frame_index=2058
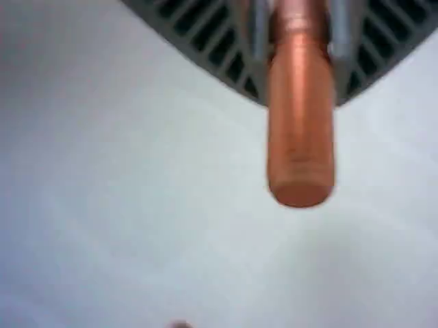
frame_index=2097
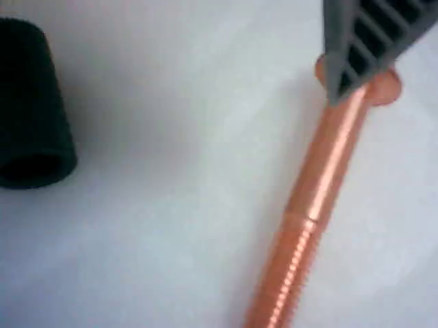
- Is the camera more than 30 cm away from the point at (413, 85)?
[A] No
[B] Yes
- [A]
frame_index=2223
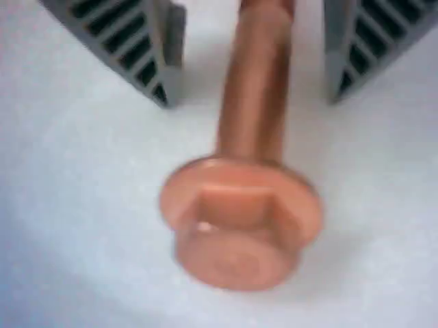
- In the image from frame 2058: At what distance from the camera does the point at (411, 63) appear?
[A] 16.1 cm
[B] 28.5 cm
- [A]
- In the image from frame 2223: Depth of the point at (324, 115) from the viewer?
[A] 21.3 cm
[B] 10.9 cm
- [B]
